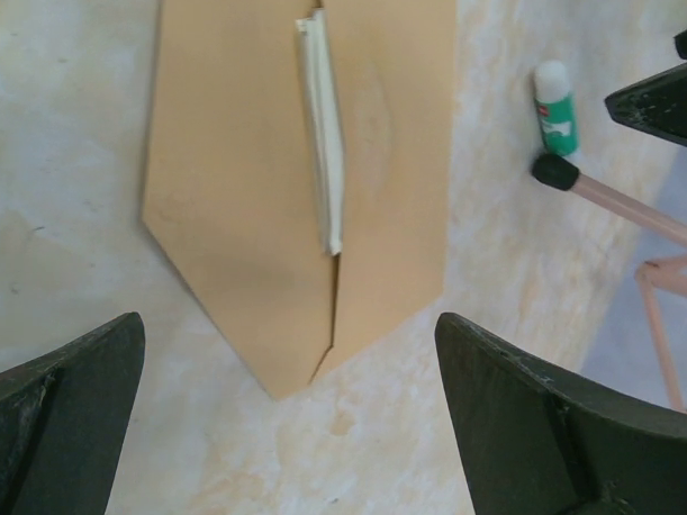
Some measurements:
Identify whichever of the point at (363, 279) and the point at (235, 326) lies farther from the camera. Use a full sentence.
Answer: Ranking the point at (363, 279) and the point at (235, 326) by depth, the farther comes out as the point at (363, 279).
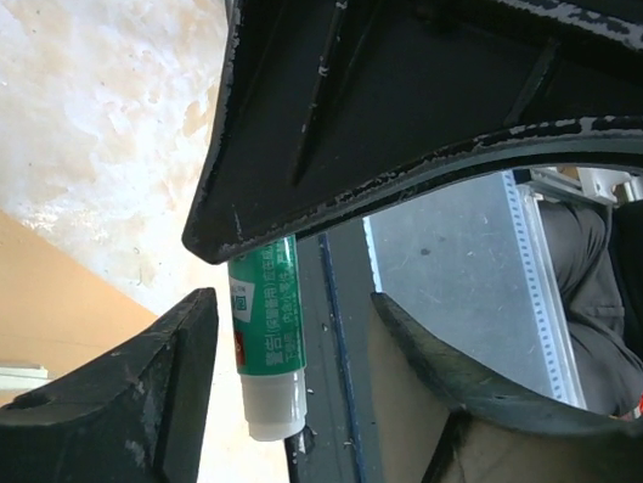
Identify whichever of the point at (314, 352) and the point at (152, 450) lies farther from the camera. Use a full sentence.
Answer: Ranking the point at (314, 352) and the point at (152, 450) by depth, the farther comes out as the point at (314, 352).
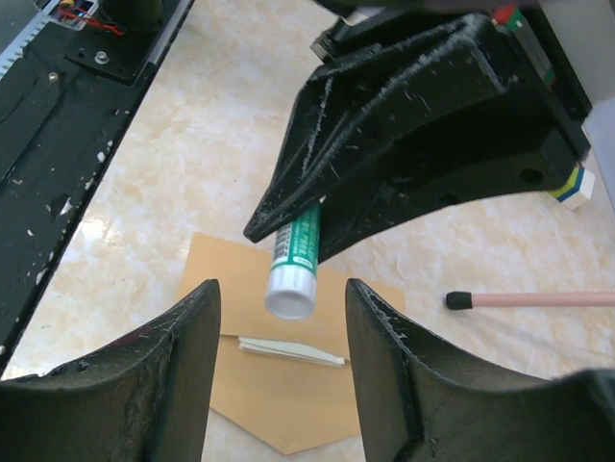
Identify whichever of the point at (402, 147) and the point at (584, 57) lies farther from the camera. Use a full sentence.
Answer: Ranking the point at (402, 147) and the point at (584, 57) by depth, the farther comes out as the point at (402, 147).
